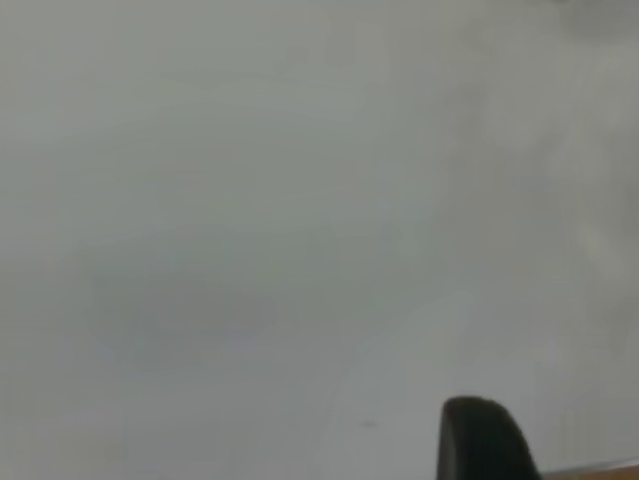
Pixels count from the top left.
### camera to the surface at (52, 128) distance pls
~54.2 cm

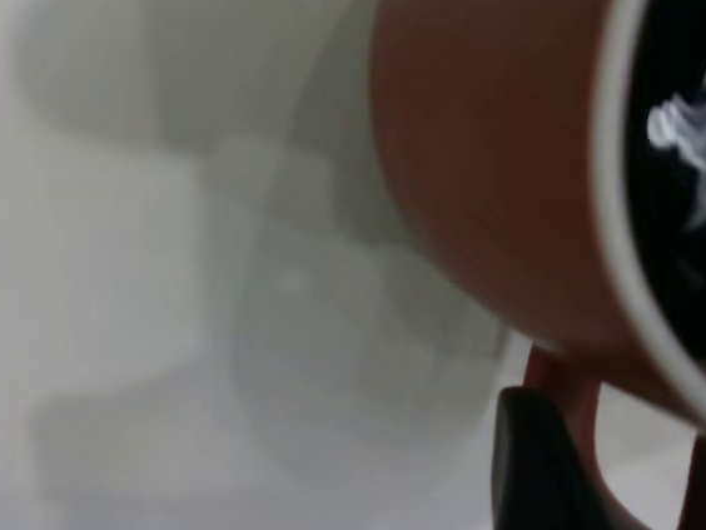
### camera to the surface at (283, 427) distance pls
~18.0 cm

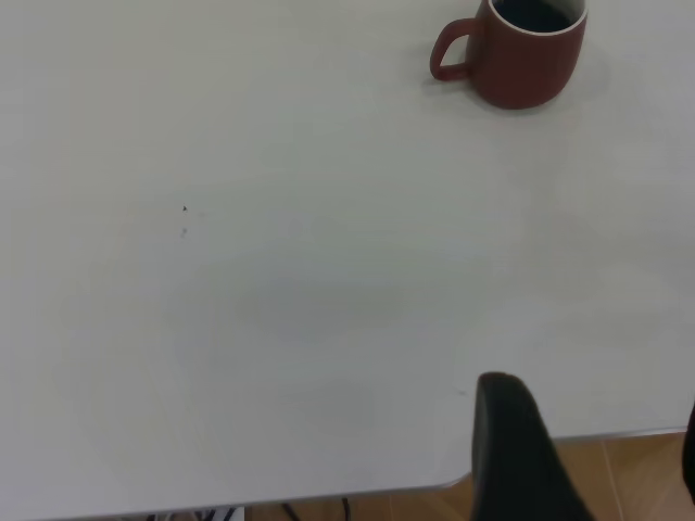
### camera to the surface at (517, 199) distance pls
~54.4 cm

